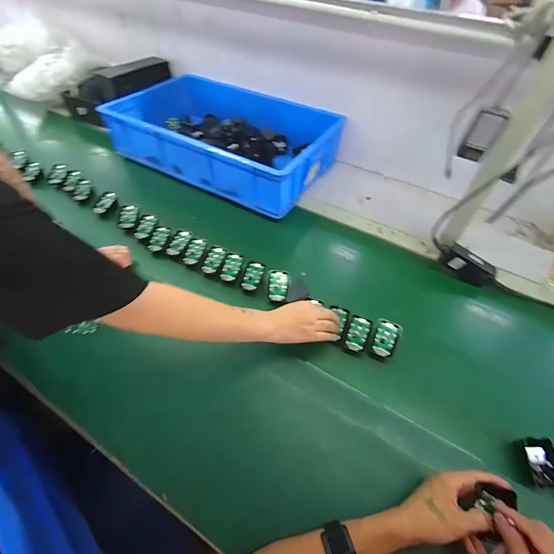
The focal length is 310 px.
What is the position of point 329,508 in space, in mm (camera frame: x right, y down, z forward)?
(82, 361, 478)

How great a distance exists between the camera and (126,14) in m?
1.139

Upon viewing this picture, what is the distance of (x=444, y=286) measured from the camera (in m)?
0.718

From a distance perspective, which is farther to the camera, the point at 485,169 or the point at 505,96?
the point at 485,169

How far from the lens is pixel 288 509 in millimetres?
510

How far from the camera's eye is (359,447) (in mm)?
507

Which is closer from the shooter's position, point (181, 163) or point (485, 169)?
point (485, 169)

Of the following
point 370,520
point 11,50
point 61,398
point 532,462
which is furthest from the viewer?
point 11,50

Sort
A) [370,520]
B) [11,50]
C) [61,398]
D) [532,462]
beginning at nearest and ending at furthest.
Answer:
[370,520], [532,462], [61,398], [11,50]

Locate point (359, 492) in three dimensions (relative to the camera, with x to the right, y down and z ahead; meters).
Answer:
(0.130, 0.339, 0.484)

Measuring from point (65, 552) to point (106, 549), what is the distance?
165mm

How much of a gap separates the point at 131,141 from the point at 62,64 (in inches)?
21.09

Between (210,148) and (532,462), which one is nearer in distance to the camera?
(532,462)

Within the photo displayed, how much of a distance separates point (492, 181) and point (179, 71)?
3.864ft

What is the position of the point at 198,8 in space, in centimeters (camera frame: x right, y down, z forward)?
(-26.5, -90.1, 103.2)

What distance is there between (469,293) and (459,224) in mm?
156

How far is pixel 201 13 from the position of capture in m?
1.034

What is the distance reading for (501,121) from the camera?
51.6cm

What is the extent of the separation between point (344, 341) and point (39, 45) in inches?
68.95

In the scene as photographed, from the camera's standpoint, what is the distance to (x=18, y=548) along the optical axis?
1.539 feet

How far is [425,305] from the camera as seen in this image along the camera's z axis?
2.519ft

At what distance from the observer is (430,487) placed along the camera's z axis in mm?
410

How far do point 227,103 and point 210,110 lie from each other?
7.1cm
